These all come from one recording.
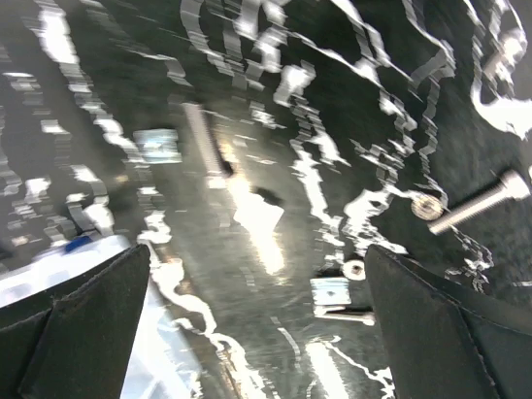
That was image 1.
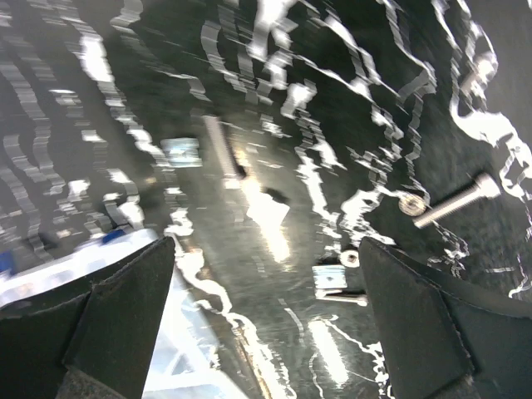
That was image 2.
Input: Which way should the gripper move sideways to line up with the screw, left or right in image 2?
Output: right
